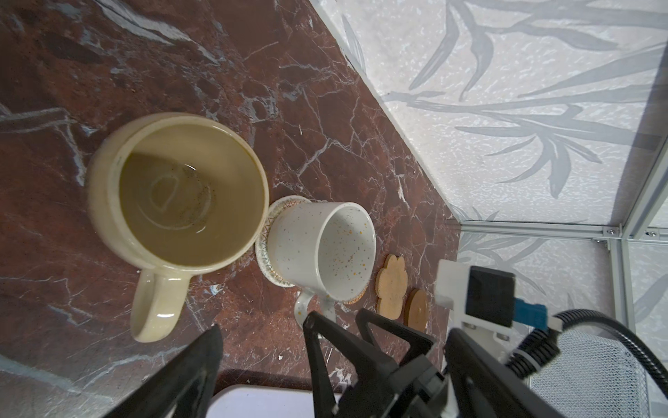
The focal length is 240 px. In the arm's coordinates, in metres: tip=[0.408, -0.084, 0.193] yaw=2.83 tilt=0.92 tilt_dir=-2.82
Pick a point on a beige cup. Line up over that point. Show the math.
Beige cup: at (177, 187)
Going straight down, the gripper lands at: (187, 271)
Offset right in the picture ≈ -0.012 m
Offset up in the picture ≈ 0.071 m
Picture right, in the arm's axes = (cos(yaw), sin(yaw)) = (cos(2.83), sin(2.83)) = (-0.952, 0.307)
Picture up, in the arm's axes = (-sin(yaw), cos(yaw)) = (-0.307, -0.952)
Move = offset right × picture right + offset up × picture up = -0.012 × (-0.952, 0.307) + 0.071 × (-0.307, -0.952) = (-0.010, -0.071) m
Goal = tip + move = (0.408, -0.084) + (-0.010, -0.071) = (0.398, -0.155) m
Distance to move = √((-0.010)² + (-0.071)²) = 0.072 m
Lined up to begin with (within 0.02 m)? 0.072 ≥ 0.02, so no
